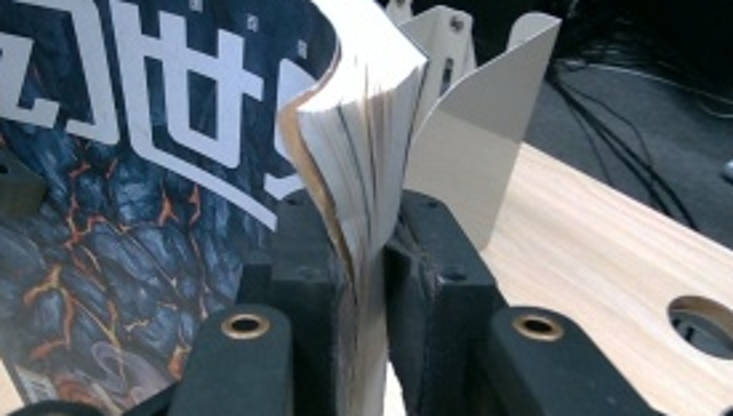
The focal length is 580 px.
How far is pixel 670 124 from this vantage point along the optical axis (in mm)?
1839

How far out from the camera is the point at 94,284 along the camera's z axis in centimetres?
18.6

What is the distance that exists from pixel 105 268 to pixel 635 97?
203.3 centimetres

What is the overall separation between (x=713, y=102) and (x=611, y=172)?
0.604m

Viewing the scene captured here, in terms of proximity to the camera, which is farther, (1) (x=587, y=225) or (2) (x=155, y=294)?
(1) (x=587, y=225)

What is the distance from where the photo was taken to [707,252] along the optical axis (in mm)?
450

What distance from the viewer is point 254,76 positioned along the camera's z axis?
0.348ft

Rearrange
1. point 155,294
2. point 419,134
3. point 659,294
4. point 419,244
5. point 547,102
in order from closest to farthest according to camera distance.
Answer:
1. point 419,244
2. point 155,294
3. point 419,134
4. point 659,294
5. point 547,102

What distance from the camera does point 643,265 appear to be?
431mm

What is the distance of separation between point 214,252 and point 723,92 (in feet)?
6.397

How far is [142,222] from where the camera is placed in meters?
0.161

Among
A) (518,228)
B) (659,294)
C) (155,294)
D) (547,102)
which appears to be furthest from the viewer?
(547,102)

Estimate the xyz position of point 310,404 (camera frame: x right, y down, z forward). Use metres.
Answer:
(-0.008, 0.026, 0.077)

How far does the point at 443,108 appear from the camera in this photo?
0.258m

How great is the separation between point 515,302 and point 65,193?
11.83 inches

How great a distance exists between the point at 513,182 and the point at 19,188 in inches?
15.55

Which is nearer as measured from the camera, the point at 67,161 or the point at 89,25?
the point at 89,25

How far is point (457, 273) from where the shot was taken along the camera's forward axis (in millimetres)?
79

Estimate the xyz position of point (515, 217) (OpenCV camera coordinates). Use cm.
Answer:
(11.2, 0.7, 45.5)

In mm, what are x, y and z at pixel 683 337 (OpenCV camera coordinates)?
(202, 83, 394)

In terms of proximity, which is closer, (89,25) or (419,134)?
(89,25)

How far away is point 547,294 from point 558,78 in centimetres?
173.8

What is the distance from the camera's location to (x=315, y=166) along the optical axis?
0.078 metres
